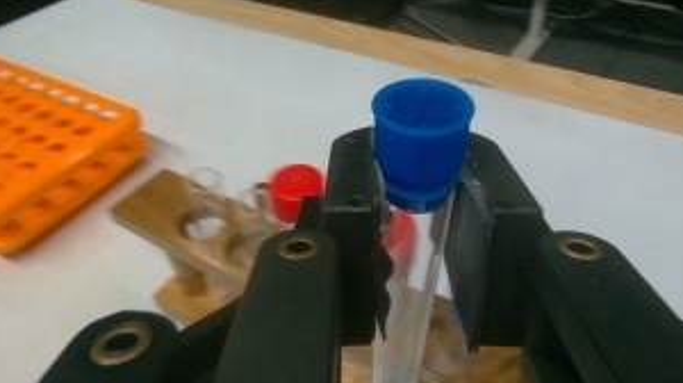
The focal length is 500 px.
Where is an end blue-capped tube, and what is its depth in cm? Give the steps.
Pixel: (424, 110)
Edges: (423, 78), (423, 210)
Apparent size = 210 - 78 = 132 px
Actual size ≈ 2.1 cm
Depth = focal length · actual size / apparent size = 500 · 2.1 / 132 = 8.0 cm
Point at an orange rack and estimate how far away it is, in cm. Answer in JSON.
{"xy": [5, 144], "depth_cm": 33.9}
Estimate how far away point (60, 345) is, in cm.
27.2
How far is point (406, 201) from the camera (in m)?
0.08
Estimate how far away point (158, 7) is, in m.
0.63
